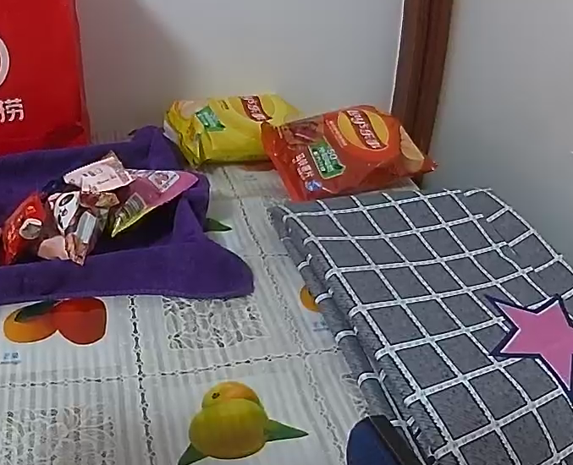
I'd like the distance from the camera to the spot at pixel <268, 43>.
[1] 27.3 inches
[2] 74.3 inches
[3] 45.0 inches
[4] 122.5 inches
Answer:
[1]
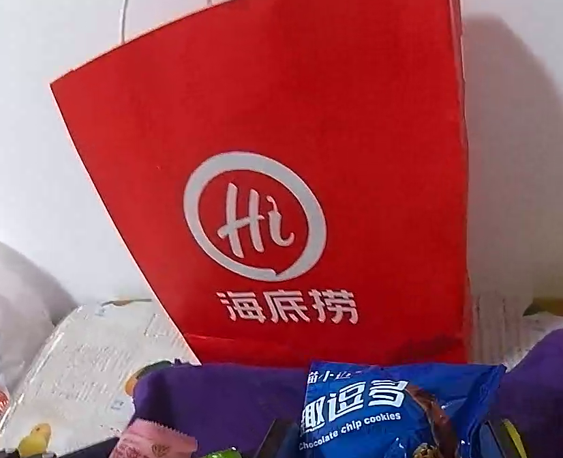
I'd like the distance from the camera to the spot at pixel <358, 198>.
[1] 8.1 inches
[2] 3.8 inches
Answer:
[1]
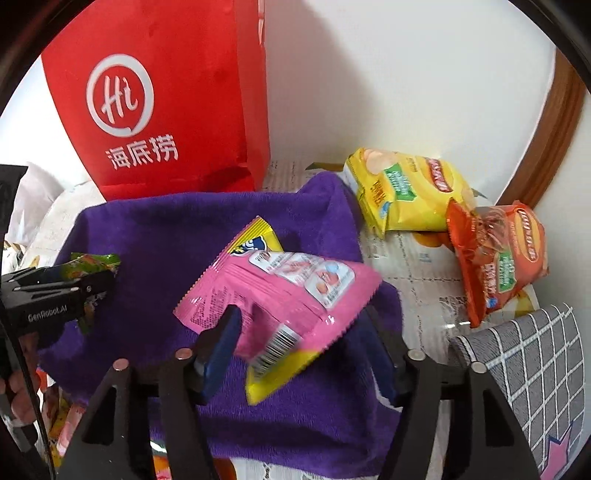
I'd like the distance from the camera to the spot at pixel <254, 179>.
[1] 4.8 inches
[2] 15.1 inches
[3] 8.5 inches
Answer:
[3]
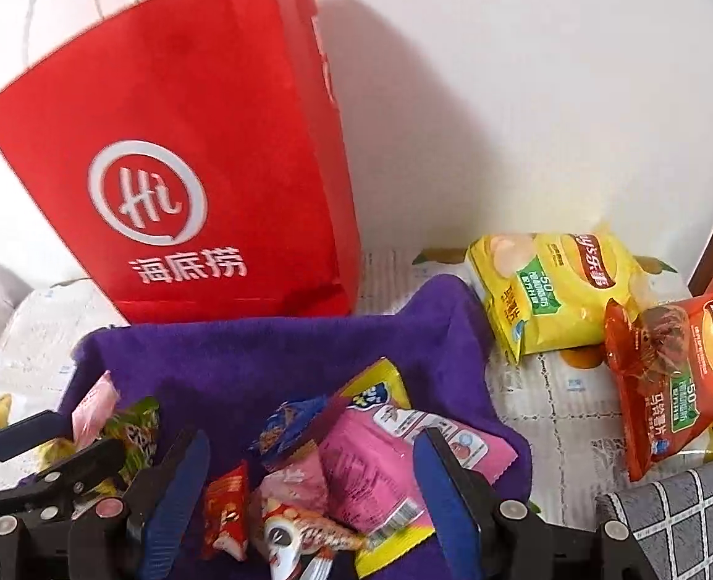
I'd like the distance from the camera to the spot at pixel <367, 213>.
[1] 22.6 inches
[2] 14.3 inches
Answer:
[2]
